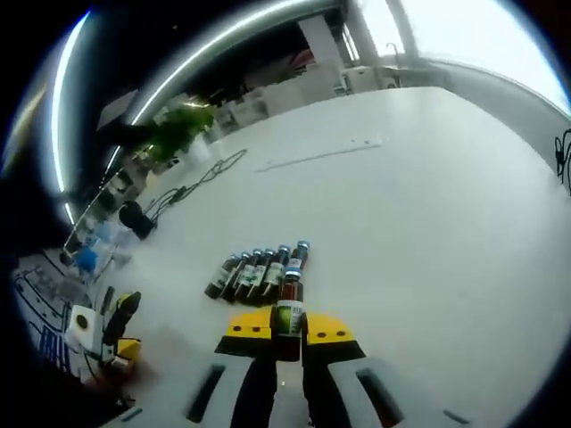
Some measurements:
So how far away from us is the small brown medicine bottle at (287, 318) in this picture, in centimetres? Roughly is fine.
Maybe 10 centimetres.
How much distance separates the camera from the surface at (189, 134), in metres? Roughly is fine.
Approximately 0.63 metres.
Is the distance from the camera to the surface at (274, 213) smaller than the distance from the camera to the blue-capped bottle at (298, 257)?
No.
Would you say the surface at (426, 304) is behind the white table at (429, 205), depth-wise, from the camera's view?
No.
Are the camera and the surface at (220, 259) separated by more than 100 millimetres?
Yes.
